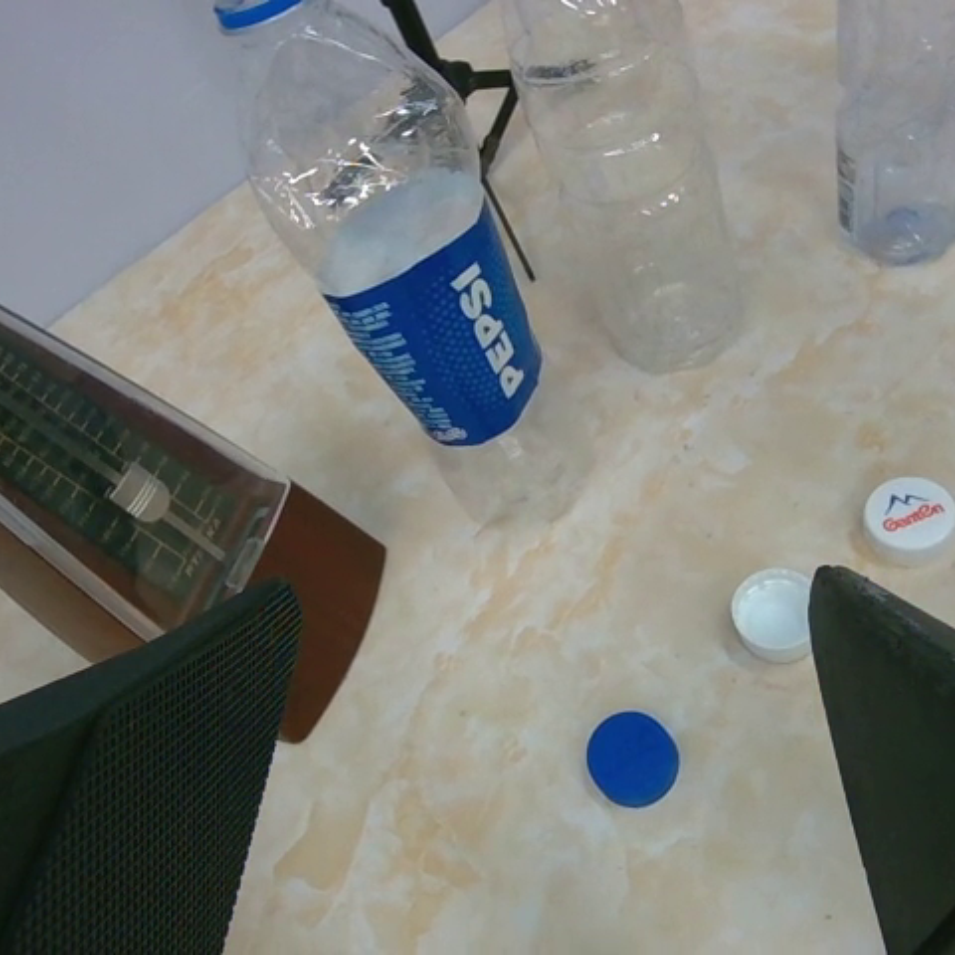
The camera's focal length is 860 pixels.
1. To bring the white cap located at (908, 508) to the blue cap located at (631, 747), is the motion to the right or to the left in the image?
left
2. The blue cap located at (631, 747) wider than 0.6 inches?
yes
